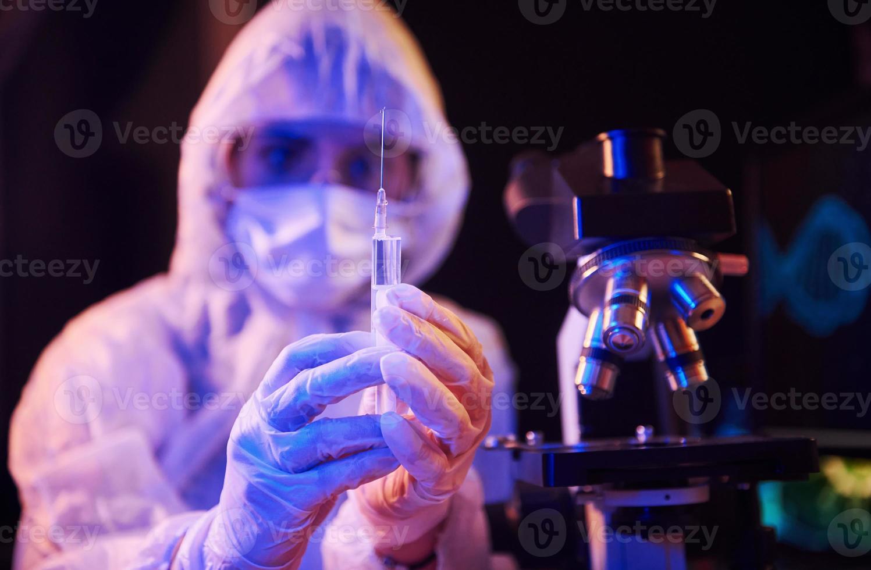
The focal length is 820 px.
Of the two, the white face mask at [309, 242] and the syringe needle at [381, 192], the one nearest the camera is the syringe needle.
A ruler laid along the syringe at [382, 276] would read about 13.7cm.
The syringe at [382, 276] lies at roughly 37.0cm from the camera.
The actual length of the syringe needle at [381, 192] is close to 5.9cm.
